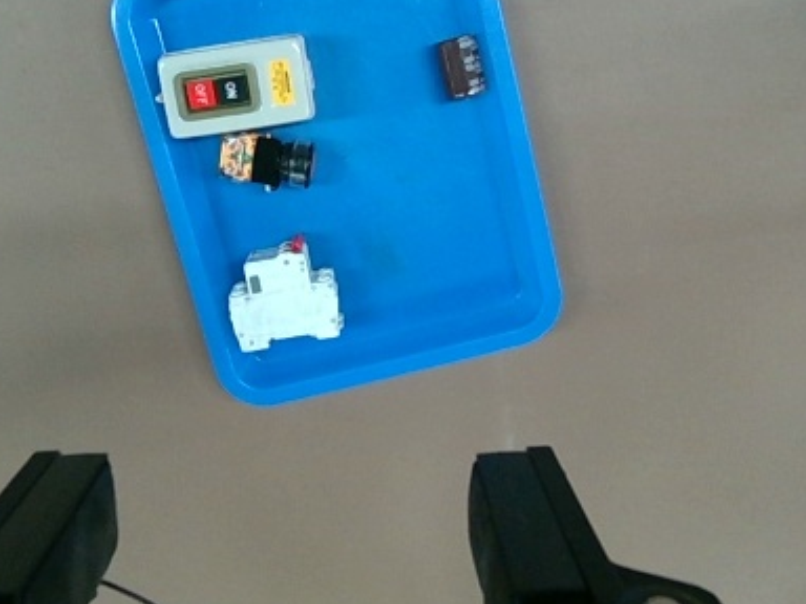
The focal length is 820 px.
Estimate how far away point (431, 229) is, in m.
0.619
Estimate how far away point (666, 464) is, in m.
0.657
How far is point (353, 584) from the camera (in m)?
0.676
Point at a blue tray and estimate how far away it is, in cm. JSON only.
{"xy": [425, 200], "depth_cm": 61.4}
